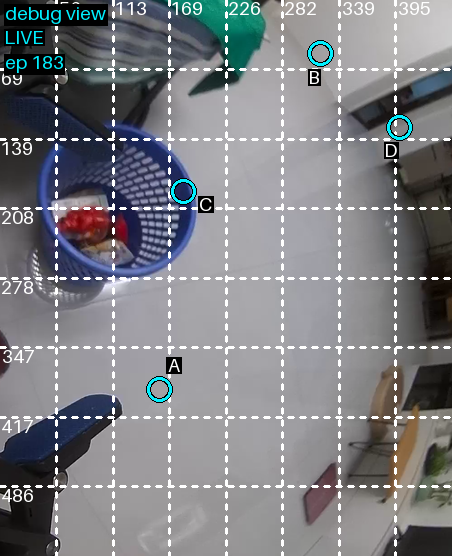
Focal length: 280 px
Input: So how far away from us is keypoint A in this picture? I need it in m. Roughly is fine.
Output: 0.62 meters or so.
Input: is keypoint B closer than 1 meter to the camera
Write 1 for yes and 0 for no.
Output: 0
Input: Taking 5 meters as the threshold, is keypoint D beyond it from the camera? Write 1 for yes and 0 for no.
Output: 0
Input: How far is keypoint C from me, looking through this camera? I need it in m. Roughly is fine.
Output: Roughly 0.46 meters.
